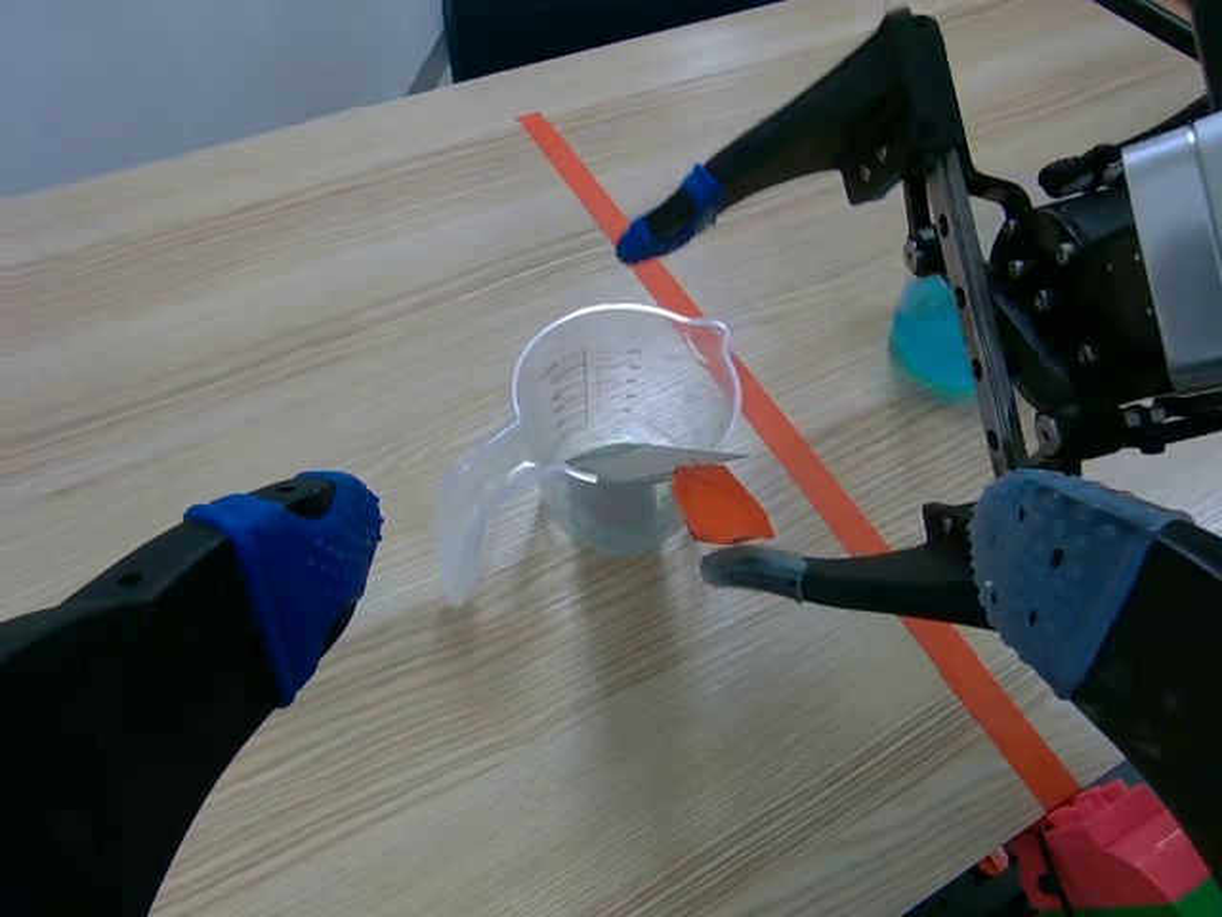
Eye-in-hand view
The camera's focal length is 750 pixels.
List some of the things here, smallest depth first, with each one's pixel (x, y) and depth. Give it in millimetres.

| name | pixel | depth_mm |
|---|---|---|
| orange tape strip | [1045, 774] | 312 |
| clear plastic measuring cup | [594, 379] | 359 |

